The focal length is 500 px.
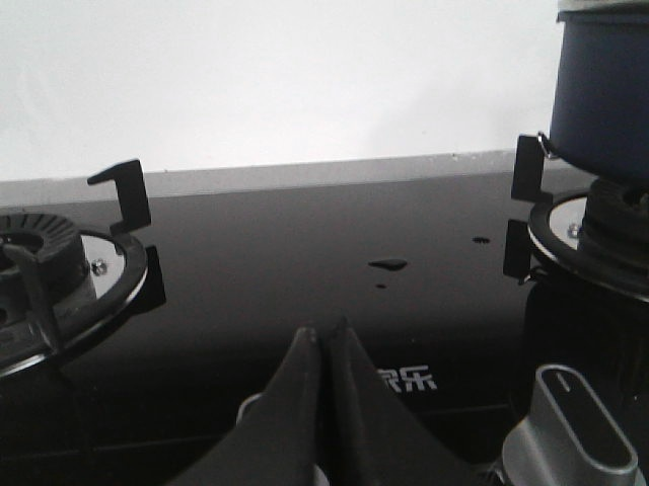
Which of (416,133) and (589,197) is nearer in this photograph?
(589,197)

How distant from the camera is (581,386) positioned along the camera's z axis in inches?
6.74

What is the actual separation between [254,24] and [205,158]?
0.148m

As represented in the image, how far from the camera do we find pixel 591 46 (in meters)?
0.270

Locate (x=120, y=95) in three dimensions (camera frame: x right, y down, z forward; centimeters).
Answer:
(-20.8, -12.7, 50.8)

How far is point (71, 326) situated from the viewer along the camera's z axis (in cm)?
26.3

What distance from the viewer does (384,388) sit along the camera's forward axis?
3.16 inches

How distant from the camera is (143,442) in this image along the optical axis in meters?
0.200

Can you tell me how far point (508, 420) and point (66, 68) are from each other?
49.5 centimetres

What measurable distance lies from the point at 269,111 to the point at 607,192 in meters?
0.336

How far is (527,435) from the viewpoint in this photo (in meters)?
0.180

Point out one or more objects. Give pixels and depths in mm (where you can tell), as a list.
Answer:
- silver stove knob (578, 430): 153 mm
- grate (61, 274): 287 mm
- black glass cooktop (285, 254)

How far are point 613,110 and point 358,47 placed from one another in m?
0.303

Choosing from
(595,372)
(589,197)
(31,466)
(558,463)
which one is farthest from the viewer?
(589,197)

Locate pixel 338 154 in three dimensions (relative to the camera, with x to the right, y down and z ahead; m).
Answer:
(0.014, -0.075, 0.558)

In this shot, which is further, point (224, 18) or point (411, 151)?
point (411, 151)

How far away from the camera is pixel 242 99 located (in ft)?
1.719

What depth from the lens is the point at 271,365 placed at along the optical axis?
0.239 m
